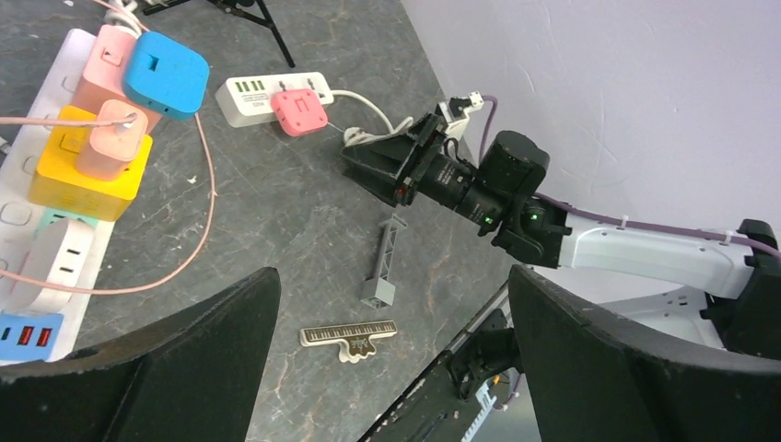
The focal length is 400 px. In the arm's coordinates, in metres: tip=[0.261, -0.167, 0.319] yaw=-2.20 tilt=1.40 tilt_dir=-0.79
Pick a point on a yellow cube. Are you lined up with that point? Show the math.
Yellow cube: at (64, 189)
Spot straight below the gripper: (159, 356)
Offset right in the picture ≈ -0.104 m
Offset up in the picture ≈ 0.096 m
Picture right, in the arm's axes = (cos(yaw), sin(yaw)) = (cos(-2.20), sin(-2.20)) = (-0.589, -0.808)
Picture up, in the arm's axes = (-sin(yaw), cos(yaw)) = (0.808, -0.589)
Move = offset right · picture right + offset up · picture up = -0.104 · (-0.589, -0.808) + 0.096 · (0.808, -0.589) = (0.139, 0.027) m
Target = tip + move = (0.261, -0.167) + (0.139, 0.027) = (0.400, -0.140) m
Length of the move = √(0.139² + 0.027²) = 0.142 m
Lined up (within 0.02 m)? 0.142 ≥ 0.02, so no
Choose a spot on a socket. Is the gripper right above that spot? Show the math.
Socket: at (245, 94)
Spot straight below the gripper: (159, 356)
Offset right in the picture ≈ 0.015 m
Offset up in the picture ≈ 0.292 m
Picture right, in the arm's axes = (cos(yaw), sin(yaw)) = (cos(-2.20), sin(-2.20)) = (-0.589, -0.808)
Picture up, in the arm's axes = (-sin(yaw), cos(yaw)) = (0.808, -0.589)
Move = offset right · picture right + offset up · picture up = 0.015 · (-0.589, -0.808) + 0.292 · (0.808, -0.589) = (0.227, -0.184) m
Target = tip + move = (0.261, -0.167) + (0.227, -0.184) = (0.488, -0.351) m
Length of the move = √(0.227² + (-0.184)²) = 0.292 m
Lined up (within 0.02 m)? 0.292 ≥ 0.02, so no
